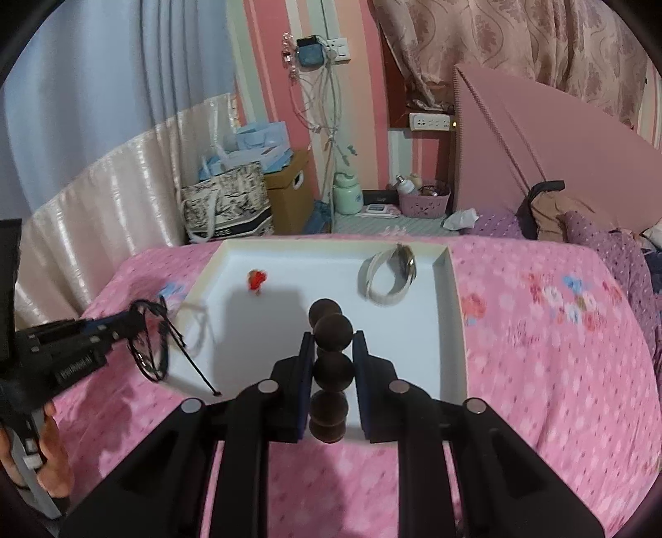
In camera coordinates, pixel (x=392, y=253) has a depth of 0.321 m.
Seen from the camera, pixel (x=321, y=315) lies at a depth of 0.129 m.
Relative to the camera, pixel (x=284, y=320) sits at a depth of 0.298 m.
